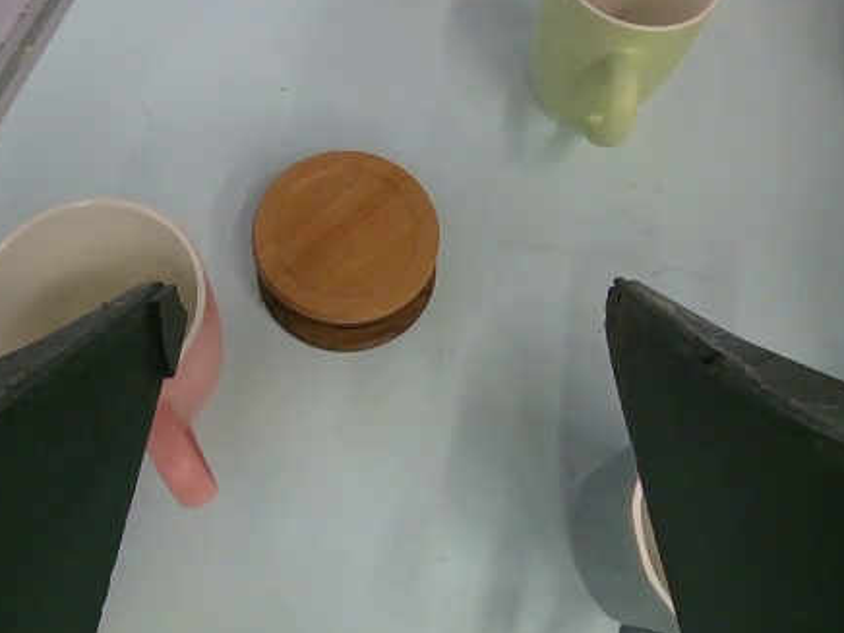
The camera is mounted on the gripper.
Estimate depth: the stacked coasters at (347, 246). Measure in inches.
Looks like 14.2 inches.
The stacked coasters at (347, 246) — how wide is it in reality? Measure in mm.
Around 88 millimetres, I'd say.
